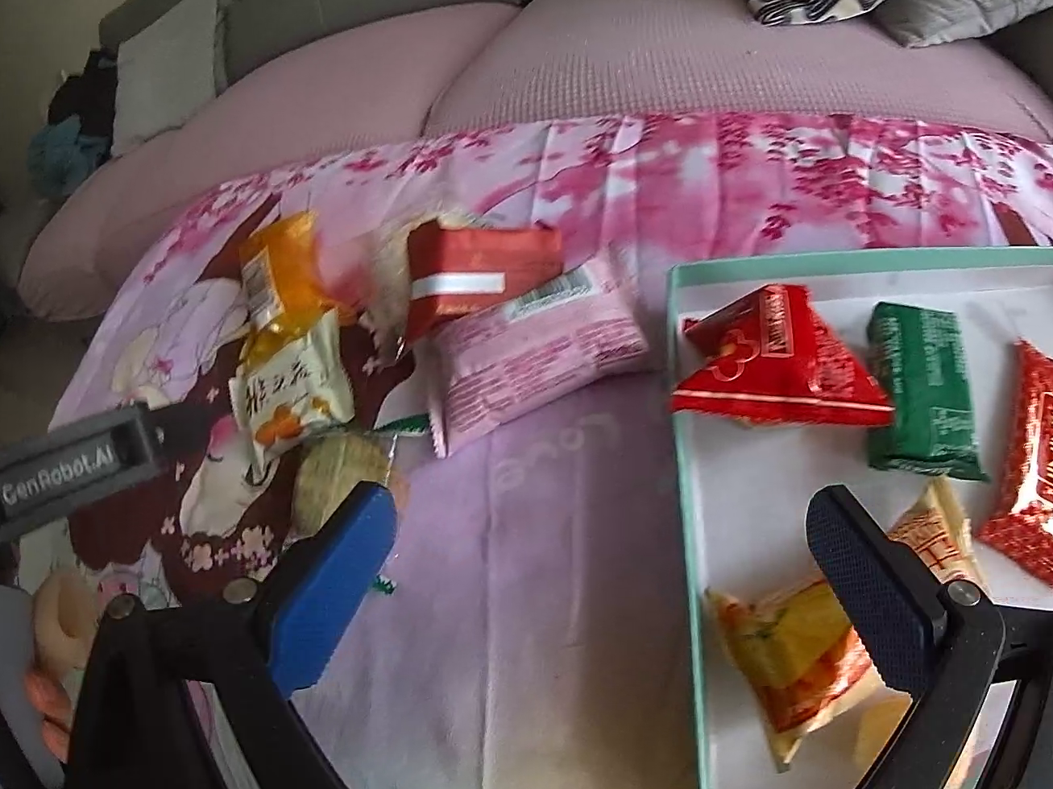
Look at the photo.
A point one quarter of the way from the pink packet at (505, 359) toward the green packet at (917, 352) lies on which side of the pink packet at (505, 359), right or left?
Right

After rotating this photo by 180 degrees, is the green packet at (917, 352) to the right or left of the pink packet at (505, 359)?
Left

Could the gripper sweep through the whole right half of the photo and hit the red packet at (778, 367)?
Yes

